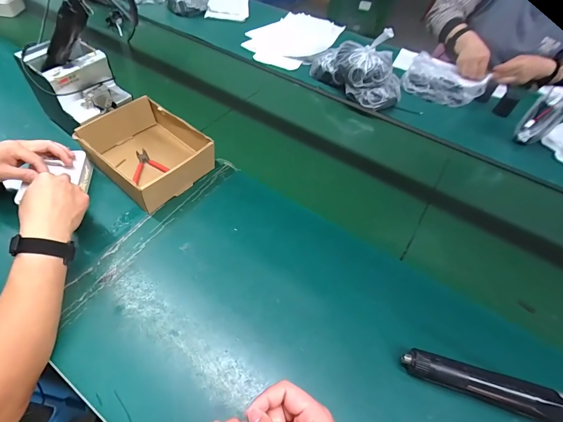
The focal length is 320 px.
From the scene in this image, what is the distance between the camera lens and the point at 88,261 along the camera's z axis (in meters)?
0.484

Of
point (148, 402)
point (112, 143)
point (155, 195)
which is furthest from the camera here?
point (112, 143)

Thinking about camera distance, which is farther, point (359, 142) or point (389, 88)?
point (359, 142)

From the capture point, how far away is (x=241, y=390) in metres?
0.417

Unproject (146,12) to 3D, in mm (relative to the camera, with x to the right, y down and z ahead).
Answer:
(-501, -731, 1118)

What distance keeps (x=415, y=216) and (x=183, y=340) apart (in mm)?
487

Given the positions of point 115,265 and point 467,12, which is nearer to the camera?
point 115,265

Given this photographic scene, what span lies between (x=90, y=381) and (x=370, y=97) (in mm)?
836

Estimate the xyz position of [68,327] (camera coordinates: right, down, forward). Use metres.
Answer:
(-0.303, 0.166, 0.418)

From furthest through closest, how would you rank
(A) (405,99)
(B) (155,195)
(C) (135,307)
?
(A) (405,99), (B) (155,195), (C) (135,307)

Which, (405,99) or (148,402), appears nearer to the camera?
(148,402)

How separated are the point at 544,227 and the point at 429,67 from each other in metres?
0.516

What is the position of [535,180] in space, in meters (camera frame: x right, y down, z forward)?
(0.549, -0.068, 0.766)

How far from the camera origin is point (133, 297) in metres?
0.464

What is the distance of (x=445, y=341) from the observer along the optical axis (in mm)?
500

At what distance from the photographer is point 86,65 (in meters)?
0.568

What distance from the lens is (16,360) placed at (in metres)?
0.347

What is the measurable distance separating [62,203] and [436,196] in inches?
27.12

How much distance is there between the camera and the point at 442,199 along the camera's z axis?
69.6cm

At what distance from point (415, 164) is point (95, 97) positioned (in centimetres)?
77.2

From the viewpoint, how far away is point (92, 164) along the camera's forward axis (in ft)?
1.927

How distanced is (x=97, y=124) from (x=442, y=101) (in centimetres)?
88.5

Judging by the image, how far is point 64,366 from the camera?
1.288 feet
